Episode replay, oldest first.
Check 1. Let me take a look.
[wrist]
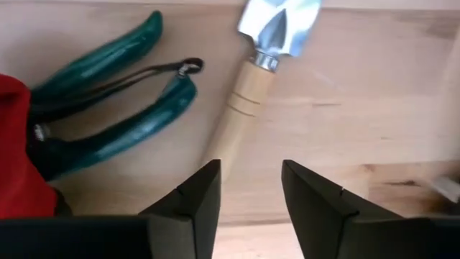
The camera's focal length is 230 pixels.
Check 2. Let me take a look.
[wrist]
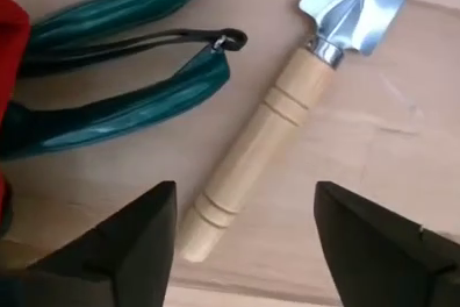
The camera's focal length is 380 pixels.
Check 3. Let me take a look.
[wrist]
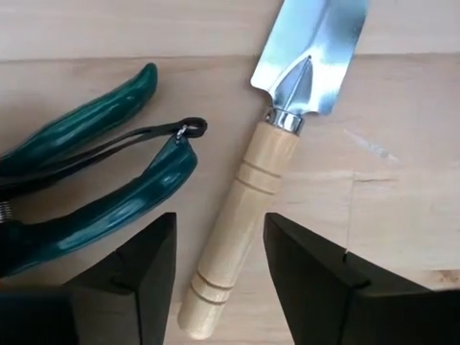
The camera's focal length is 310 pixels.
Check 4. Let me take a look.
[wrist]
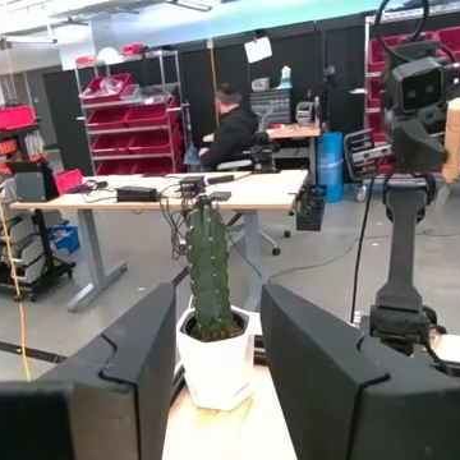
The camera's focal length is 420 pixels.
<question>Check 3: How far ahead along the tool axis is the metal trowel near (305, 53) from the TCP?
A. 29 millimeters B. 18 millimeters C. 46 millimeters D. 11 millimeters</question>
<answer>A.</answer>
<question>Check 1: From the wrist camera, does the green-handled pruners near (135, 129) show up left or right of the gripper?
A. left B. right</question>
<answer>A.</answer>
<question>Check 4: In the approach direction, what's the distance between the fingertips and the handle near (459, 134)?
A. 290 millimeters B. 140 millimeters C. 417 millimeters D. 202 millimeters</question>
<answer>A.</answer>
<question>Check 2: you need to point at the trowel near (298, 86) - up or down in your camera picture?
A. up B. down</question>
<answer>A.</answer>
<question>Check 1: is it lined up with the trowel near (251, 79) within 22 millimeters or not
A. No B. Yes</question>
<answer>A.</answer>
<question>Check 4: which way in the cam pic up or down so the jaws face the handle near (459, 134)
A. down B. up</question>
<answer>B.</answer>
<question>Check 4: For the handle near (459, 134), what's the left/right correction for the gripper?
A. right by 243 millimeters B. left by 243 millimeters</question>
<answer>A.</answer>
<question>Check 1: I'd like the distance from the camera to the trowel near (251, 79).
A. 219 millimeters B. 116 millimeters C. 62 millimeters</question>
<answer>B.</answer>
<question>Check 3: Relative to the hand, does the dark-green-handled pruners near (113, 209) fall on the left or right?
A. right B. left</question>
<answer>B.</answer>
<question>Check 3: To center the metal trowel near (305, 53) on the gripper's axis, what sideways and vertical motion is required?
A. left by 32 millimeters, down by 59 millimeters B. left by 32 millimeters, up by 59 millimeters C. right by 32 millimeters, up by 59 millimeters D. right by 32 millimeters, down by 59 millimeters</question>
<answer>C.</answer>
